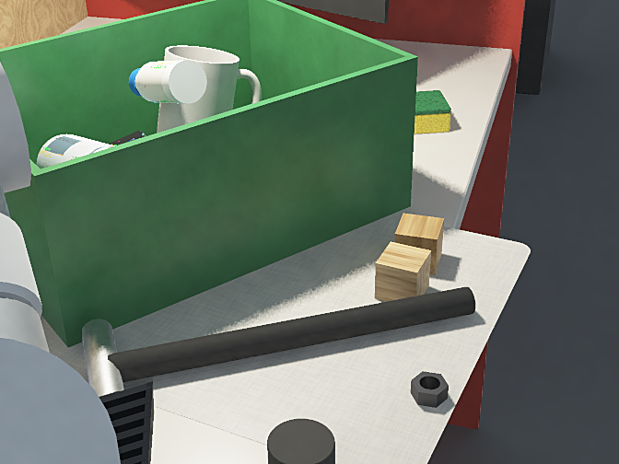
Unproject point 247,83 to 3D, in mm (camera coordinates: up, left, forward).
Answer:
(189, 79, 1154)

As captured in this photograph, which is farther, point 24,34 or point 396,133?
point 24,34

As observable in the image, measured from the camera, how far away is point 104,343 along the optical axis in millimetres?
752

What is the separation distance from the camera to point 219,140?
79.6 cm

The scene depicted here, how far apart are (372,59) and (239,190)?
0.223 m

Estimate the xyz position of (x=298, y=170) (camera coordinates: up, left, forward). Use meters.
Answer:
(0.058, 0.010, 0.868)

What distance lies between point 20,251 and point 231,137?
16.23 inches

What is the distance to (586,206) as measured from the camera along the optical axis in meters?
2.529

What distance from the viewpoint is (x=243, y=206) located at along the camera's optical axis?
84.5 centimetres

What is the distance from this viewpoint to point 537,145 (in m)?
2.859

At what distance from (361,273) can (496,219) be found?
72.0 centimetres

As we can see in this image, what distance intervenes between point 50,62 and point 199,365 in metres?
0.419

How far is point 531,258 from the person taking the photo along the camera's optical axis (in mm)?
2313

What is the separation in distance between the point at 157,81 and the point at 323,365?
13.14 inches

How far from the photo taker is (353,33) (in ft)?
3.162

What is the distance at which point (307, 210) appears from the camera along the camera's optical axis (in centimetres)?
89.7

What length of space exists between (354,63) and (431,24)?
0.477m

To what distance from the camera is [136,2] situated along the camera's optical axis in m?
1.536

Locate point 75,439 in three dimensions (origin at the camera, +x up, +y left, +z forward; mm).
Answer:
(-50, 56, 217)
